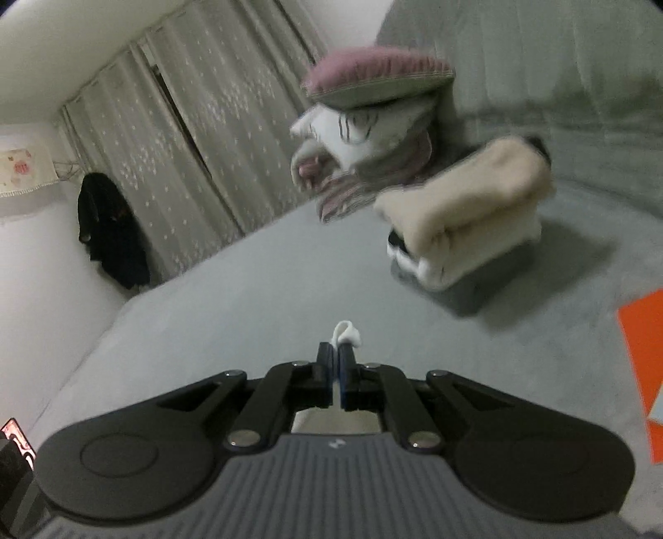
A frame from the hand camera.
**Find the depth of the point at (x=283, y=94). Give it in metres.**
Approx. 2.16 metres.

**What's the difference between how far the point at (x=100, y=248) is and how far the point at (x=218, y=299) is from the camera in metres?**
Approx. 1.21 metres.

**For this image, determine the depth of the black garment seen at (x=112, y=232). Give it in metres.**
Approx. 2.12 metres.

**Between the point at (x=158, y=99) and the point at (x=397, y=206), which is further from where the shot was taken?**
The point at (x=158, y=99).

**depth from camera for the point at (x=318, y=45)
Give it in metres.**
Approx. 2.01 metres.

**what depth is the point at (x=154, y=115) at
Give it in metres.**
Approx. 2.07 metres.

